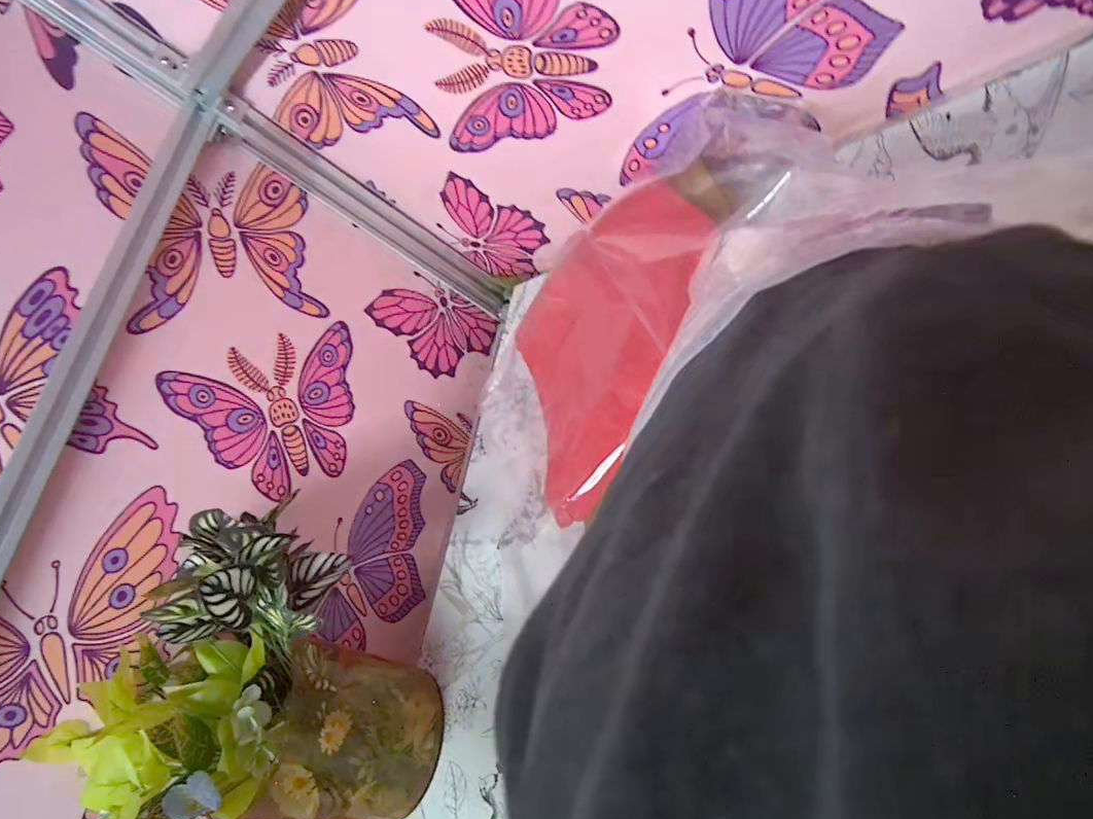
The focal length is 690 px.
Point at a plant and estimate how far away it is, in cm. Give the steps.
Pixel: (178, 757)
Endpoints: (127, 646), (273, 750)
Apparent size = √((273 − 127)² + (750 − 646)²) = 179 px
True size ≈ 15.9 cm
Depth = focal length × true size ÷ apparent size = 690 × 15.9 ÷ 179 = 61.3 cm
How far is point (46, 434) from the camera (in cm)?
60.7
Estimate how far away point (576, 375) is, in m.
0.669
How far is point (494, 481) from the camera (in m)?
0.795
